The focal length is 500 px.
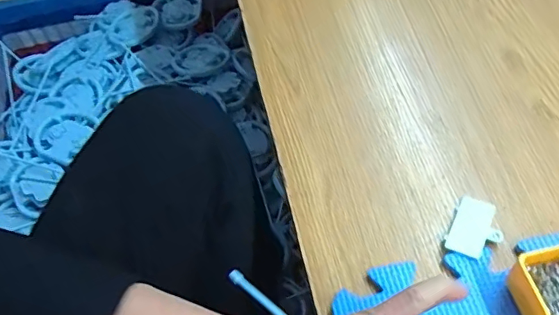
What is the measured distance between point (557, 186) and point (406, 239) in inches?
5.13

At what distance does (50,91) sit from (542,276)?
2.893ft

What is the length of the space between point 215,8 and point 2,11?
1.412 ft

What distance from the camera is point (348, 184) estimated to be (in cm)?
39.9

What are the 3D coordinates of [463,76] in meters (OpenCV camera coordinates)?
(0.164, -0.070, 0.453)

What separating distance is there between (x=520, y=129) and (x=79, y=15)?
0.96m

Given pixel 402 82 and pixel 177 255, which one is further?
pixel 402 82

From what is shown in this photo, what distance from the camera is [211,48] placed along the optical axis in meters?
0.98

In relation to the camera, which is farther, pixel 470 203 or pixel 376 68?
pixel 376 68

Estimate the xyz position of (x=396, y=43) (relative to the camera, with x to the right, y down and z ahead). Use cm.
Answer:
(11.0, -10.5, 48.5)

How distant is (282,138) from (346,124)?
0.190ft

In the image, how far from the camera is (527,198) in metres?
0.39

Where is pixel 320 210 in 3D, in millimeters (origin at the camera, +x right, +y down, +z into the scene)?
(32, 43, 387)

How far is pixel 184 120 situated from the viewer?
1.411ft

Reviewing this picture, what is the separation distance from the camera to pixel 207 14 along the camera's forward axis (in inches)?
43.76

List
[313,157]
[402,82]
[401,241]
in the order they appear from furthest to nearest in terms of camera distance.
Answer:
1. [402,82]
2. [313,157]
3. [401,241]

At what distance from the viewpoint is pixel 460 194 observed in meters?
0.39

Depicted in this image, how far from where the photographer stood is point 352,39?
19.39 inches

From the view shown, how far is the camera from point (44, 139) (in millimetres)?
827

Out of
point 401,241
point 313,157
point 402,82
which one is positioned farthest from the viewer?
point 402,82

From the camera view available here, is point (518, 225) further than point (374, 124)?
No

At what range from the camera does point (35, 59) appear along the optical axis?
1.00 m

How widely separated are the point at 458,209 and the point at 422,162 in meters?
0.05
